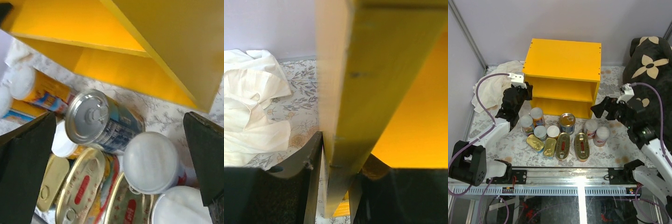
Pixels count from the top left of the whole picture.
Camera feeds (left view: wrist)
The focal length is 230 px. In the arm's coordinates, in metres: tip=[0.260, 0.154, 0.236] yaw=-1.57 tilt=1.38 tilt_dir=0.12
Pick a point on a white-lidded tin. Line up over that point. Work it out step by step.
White-lidded tin: pixel (151, 162)
Going straight down, the gripper lands at: (209, 163)
Offset right in the image ≈ -0.034 m
Offset up in the image ≈ -0.012 m
Image right, in the arm's axes = (cos(yaw), sin(yaw)) = (cos(-1.57), sin(-1.57)) = (0.001, -1.000)
Image up, in the arm's axes = (-sin(yaw), cos(yaw)) = (1.000, 0.001)
Move = offset right × image right + offset up × image up = -0.034 × (0.001, -1.000) + (-0.012) × (1.000, 0.001) = (-0.012, 0.034) m
Target = tip + move = (0.260, 0.154) + (-0.012, 0.034) = (0.248, 0.188) m
Length of the move = √((-0.012)² + 0.034²) = 0.036 m
Already lined up (within 0.02 m)? 0.036 ≥ 0.02, so no
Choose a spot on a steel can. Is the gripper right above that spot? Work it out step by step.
Steel can: pixel (102, 121)
Going straight down, the gripper lands at: (209, 163)
Offset right in the image ≈ -0.111 m
Offset up in the image ≈ 0.053 m
Image right, in the arm's axes = (cos(yaw), sin(yaw)) = (cos(-1.57), sin(-1.57)) = (0.001, -1.000)
Image up, in the arm's axes = (-sin(yaw), cos(yaw)) = (1.000, 0.001)
Move = offset right × image right + offset up × image up = -0.111 × (0.001, -1.000) + 0.053 × (1.000, 0.001) = (0.053, 0.111) m
Target = tip + move = (0.260, 0.154) + (0.053, 0.111) = (0.313, 0.265) m
Length of the move = √(0.053² + 0.111²) = 0.123 m
Lined up (within 0.02 m)? 0.123 ≥ 0.02, so no
